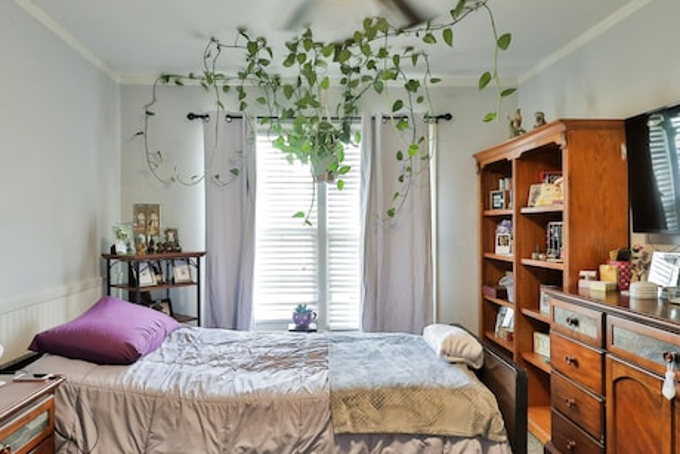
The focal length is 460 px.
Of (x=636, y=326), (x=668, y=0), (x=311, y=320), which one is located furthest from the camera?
(x=311, y=320)

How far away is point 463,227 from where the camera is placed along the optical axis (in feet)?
13.4

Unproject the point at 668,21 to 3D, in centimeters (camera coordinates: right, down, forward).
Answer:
(172, -108, 248)

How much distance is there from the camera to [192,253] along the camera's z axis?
3.53 meters

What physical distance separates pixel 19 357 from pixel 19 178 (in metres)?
0.98

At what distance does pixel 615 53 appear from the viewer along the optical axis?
288cm

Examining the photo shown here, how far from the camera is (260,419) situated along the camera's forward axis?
6.36ft

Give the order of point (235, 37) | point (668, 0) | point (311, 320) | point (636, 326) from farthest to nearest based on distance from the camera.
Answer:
point (311, 320), point (235, 37), point (668, 0), point (636, 326)

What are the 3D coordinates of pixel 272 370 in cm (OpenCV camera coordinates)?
(-34, 71, 228)

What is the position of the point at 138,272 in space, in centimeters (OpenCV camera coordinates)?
(-149, 34, 329)

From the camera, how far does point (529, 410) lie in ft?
10.9

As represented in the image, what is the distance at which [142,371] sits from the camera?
2106mm

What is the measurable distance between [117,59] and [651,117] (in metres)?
3.50

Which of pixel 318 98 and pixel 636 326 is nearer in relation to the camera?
pixel 636 326

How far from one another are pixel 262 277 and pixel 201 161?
3.72 feet

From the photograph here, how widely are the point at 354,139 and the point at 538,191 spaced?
5.06 ft

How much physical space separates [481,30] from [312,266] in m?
2.26

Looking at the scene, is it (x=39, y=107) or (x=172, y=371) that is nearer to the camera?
(x=172, y=371)

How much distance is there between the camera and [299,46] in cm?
317

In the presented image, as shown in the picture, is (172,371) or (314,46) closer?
(172,371)

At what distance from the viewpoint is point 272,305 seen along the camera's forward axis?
399cm

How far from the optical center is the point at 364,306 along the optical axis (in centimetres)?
387

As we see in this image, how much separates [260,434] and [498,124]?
10.9 ft
